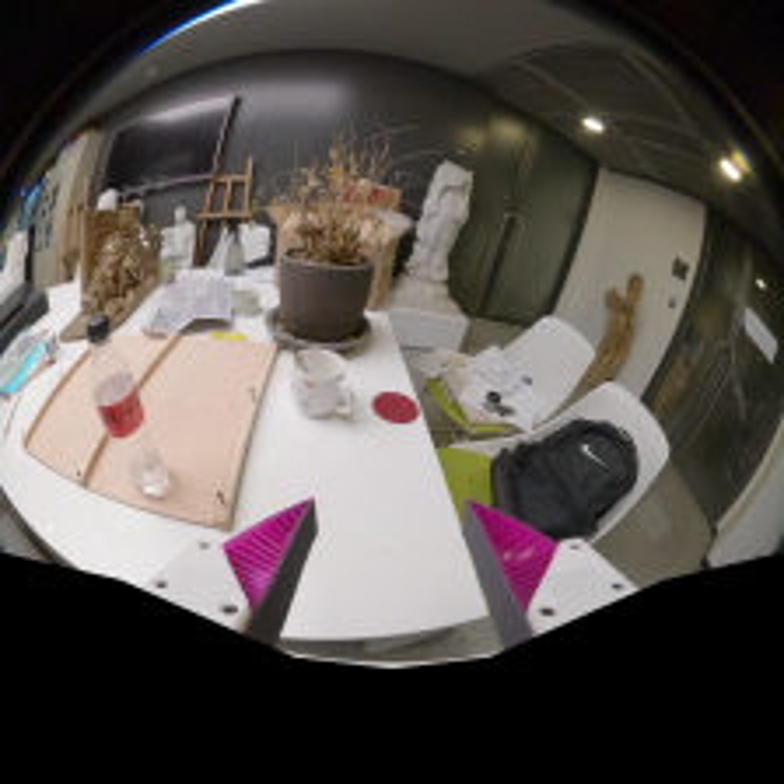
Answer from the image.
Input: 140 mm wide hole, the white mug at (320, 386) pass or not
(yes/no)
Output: yes
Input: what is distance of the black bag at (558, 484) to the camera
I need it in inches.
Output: 28.0 in
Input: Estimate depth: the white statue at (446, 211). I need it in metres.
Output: 2.002 m
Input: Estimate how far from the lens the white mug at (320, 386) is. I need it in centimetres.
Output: 46.1 cm
